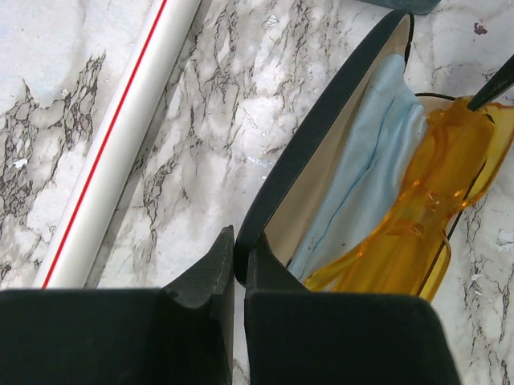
**How far forward is the raised lid located at (x=312, y=128), measured from the fingertips along where the gripper points?
(A) 5 cm
(B) 22 cm
(C) 2 cm
(D) 10 cm**
C

**Find the left/right offset of the raised lid located at (x=312, y=128) relative to the tips of the gripper.
(A) right 3 cm
(B) left 3 cm**
A

